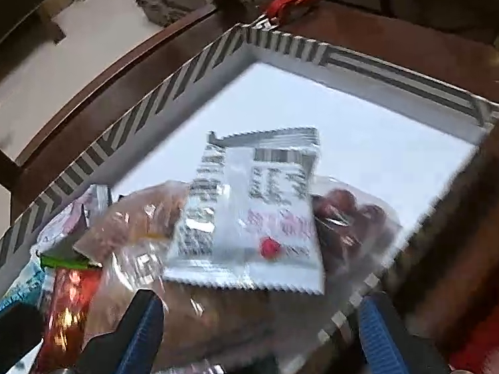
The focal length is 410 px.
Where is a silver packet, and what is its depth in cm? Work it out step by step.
Pixel: (248, 220)
Edge pixels: (182, 210), (313, 210)
Size in pixels = 313 - 182 = 131 px
Physical size ~ 5.3 cm
Depth = focal length * physical size / size in pixels = 410 * 5.3 / 131 = 16.6 cm
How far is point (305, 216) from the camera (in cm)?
16.2
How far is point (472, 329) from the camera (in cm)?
18.3
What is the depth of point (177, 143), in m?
0.30
